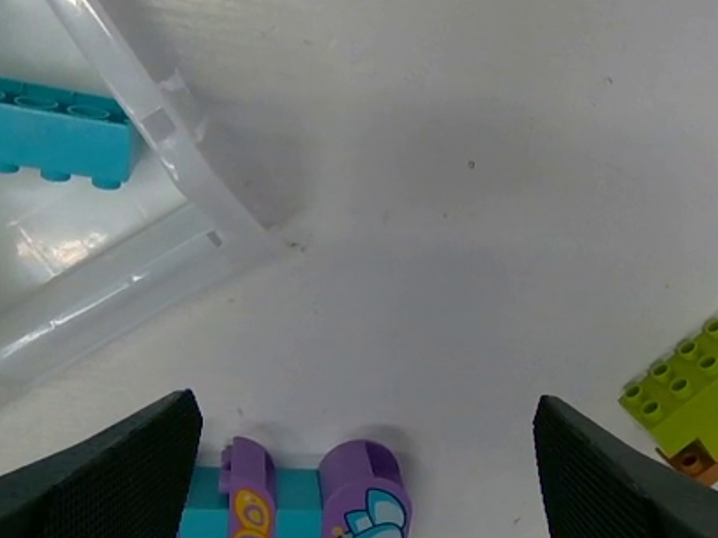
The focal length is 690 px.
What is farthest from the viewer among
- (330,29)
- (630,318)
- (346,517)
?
(630,318)

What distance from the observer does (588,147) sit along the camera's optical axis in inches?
11.09

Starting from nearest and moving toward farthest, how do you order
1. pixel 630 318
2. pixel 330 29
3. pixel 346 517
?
pixel 330 29, pixel 346 517, pixel 630 318

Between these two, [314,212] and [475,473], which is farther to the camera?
[475,473]

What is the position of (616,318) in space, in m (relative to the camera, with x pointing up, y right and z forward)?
(-0.022, 0.117, 0.306)

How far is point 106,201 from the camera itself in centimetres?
26.4

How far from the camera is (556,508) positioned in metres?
0.126

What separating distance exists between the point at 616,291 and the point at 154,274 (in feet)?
0.641

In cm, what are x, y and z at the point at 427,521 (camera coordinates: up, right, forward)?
(-12.2, 3.3, 32.5)

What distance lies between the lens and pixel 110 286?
23.3 centimetres

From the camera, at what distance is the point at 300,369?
11.60 inches

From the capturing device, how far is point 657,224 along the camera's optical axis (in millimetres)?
295

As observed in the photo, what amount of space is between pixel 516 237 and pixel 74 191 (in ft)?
0.568

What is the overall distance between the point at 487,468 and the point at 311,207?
15.0 centimetres

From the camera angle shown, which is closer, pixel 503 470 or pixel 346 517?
pixel 346 517

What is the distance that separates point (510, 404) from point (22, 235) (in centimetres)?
21.5

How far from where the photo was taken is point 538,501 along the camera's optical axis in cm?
33.0

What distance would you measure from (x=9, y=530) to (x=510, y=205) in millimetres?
237

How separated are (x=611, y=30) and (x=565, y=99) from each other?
0.100 ft

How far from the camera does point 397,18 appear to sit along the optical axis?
0.259 meters

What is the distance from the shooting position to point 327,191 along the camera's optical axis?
274 millimetres

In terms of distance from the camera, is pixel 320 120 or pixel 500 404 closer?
pixel 320 120

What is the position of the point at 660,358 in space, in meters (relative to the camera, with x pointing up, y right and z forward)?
(-0.042, 0.142, 0.315)
